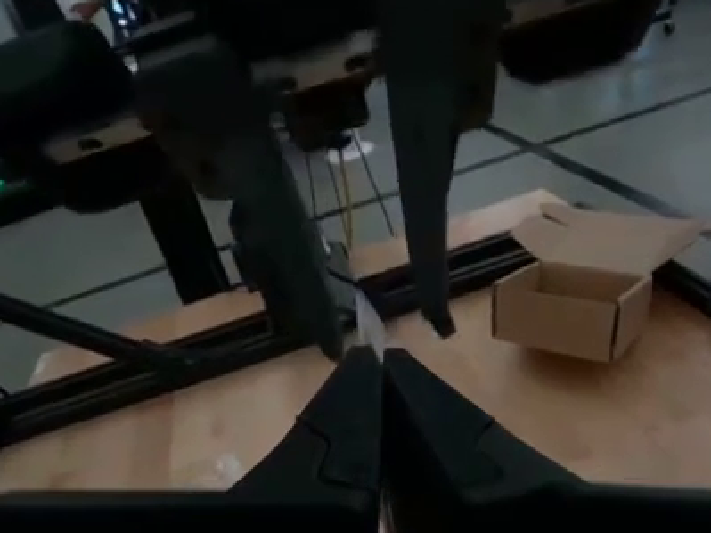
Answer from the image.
Determine whether the spot at pixel (x=572, y=412) is located at a distance greater than 30 centimetres from the camera. (yes/no) -> Yes
depth from camera for the spot at pixel (x=524, y=186)
Report lengths in centimetres. -> 254.8 centimetres
Is the spot at pixel (x=22, y=241) nearer the camera than the spot at pixel (x=41, y=45), or is it the reverse? -> The spot at pixel (x=41, y=45)
Measure the spot at pixel (x=629, y=180) to the spot at pixel (x=325, y=466), straight line. Report lengths in centimetres. -> 257.7 centimetres
Find which of the spot at pixel (x=325, y=466) and the spot at pixel (x=629, y=180) lies farther from the camera. -> The spot at pixel (x=629, y=180)
